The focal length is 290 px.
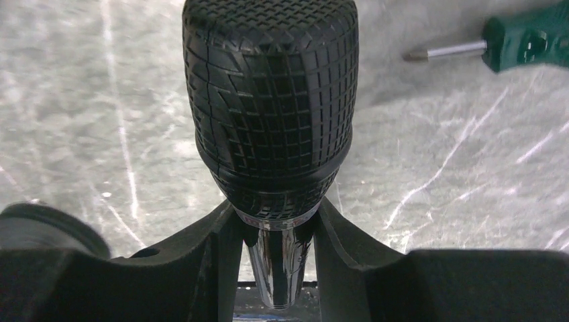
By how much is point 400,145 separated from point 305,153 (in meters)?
0.14

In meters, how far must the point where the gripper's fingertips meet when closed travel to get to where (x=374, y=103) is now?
0.09

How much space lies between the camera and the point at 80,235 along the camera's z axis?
282 mm

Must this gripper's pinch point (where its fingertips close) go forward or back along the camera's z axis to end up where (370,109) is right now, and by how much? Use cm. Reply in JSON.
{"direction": "forward", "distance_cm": 3.4}

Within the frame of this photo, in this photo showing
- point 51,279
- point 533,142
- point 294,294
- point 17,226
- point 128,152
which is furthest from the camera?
point 17,226

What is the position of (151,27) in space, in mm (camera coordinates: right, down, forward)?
(-80, -77, 167)

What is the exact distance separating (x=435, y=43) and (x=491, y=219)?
6.01 inches

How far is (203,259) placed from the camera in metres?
0.07

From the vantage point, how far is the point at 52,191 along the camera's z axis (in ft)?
0.85

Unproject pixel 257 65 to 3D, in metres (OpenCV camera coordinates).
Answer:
(-0.007, -0.021, 0.063)

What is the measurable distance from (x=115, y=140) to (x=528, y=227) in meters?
0.33

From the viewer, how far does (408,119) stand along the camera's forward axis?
184 mm

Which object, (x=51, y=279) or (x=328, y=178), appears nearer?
(x=51, y=279)

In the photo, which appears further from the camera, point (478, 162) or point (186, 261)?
point (478, 162)

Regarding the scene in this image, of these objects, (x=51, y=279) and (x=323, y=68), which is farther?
(x=323, y=68)

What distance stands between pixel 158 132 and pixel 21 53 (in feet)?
0.31

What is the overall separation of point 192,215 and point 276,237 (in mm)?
169

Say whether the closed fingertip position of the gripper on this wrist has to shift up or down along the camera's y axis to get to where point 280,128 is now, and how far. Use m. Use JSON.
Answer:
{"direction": "up", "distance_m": 0.026}

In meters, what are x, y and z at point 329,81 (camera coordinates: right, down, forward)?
(0.009, -0.019, 0.069)

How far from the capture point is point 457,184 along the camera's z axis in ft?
0.69

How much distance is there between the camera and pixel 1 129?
22.3 cm

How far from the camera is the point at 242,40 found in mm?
63

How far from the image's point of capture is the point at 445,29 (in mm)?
152

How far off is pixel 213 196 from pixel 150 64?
11.2 centimetres

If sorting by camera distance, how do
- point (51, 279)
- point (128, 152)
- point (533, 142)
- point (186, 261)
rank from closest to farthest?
point (51, 279)
point (186, 261)
point (533, 142)
point (128, 152)

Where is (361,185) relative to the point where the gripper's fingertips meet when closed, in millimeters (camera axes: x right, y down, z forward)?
(60, 1, 70)

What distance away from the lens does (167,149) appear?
0.717ft
